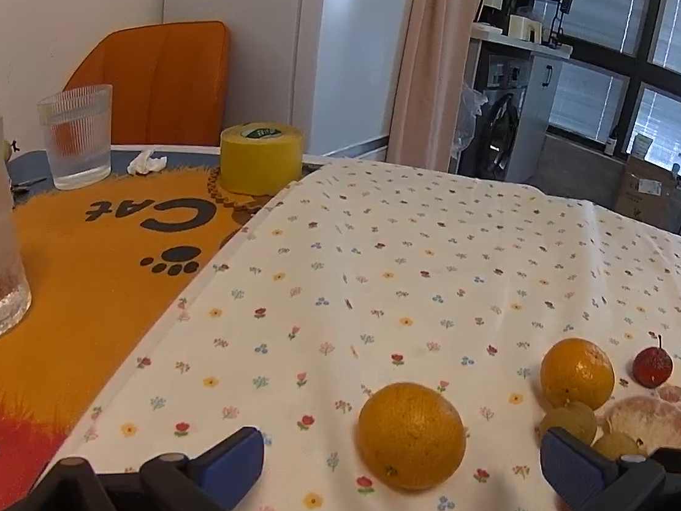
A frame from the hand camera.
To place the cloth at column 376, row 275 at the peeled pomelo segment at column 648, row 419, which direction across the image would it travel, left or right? Right.
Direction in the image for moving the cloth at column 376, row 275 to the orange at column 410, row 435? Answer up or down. Down.
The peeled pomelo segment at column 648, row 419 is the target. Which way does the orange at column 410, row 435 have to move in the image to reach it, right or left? Right.
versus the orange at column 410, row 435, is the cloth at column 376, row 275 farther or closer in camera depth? Farther.
